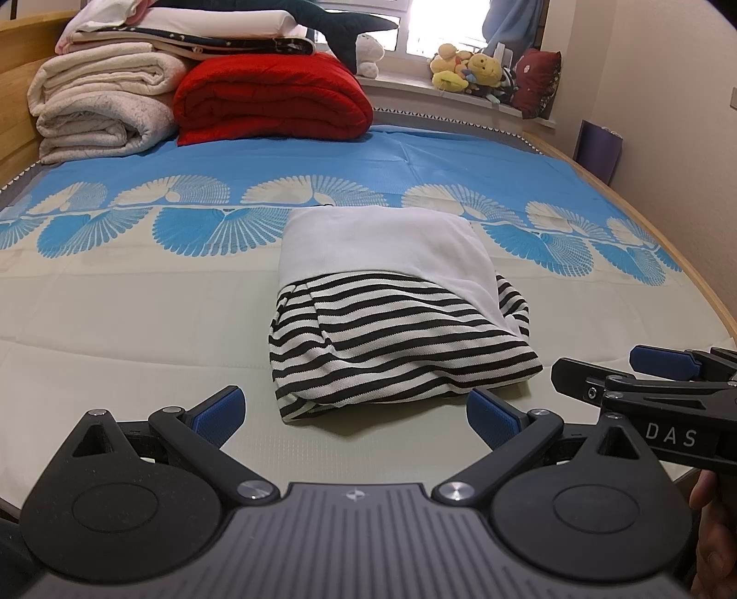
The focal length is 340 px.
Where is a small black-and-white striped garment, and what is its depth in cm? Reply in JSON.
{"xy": [351, 337], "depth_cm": 29.0}
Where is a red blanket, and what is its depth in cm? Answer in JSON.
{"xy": [244, 94], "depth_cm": 75.3}
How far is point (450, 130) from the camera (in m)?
1.171
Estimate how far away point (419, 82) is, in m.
1.325
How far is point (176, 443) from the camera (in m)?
0.072
